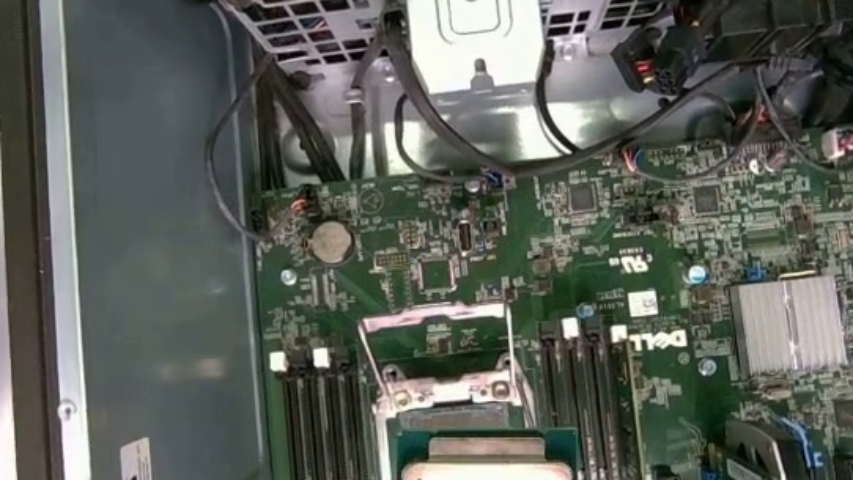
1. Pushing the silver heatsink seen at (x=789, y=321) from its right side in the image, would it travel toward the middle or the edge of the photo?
The middle.
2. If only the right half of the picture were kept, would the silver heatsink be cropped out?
No.
